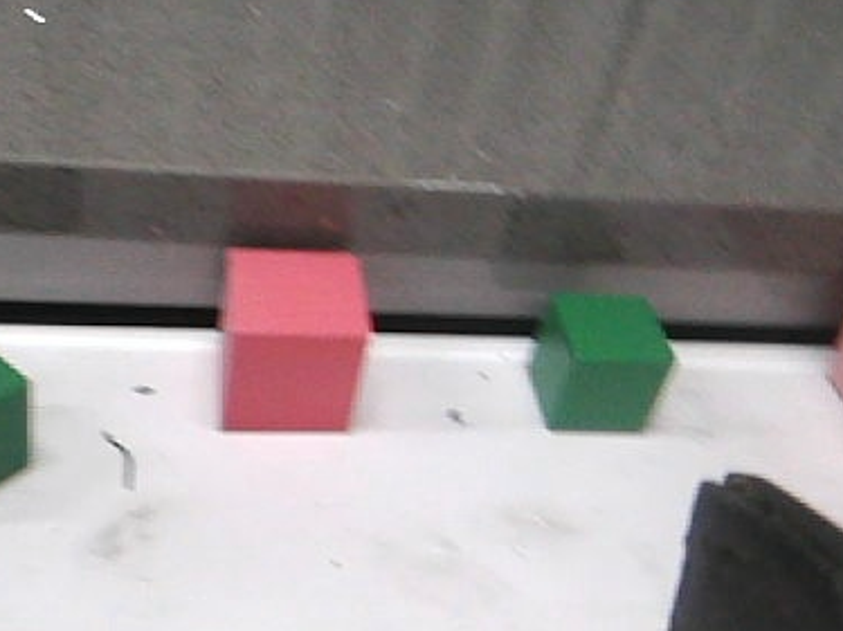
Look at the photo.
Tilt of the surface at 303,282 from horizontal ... 0 deg
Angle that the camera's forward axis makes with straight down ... 52 deg
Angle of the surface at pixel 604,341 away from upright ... 87 deg
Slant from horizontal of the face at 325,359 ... 89 deg
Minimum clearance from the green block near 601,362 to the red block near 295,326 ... 90 mm
